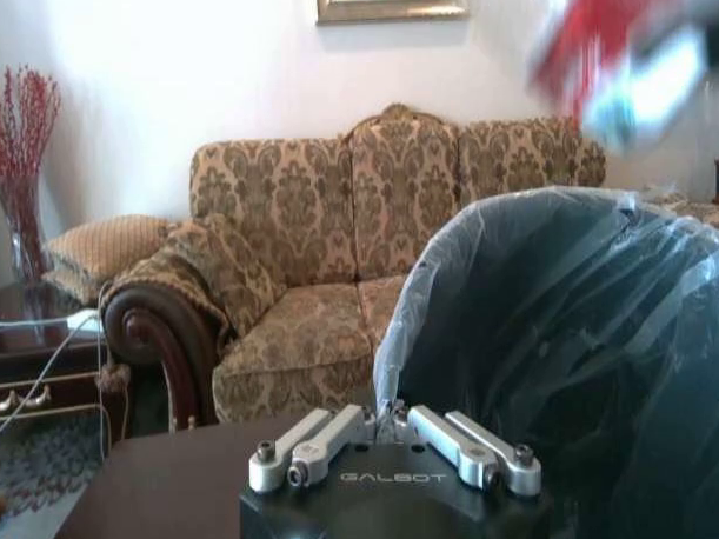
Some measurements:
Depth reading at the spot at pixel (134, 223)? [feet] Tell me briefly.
5.8 feet from the camera.

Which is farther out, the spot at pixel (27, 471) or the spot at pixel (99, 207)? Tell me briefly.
The spot at pixel (99, 207), by depth.

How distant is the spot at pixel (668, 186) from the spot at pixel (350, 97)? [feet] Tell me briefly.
Looks like 6.5 feet.

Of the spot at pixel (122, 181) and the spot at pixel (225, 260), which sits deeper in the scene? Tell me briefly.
It's the spot at pixel (122, 181).

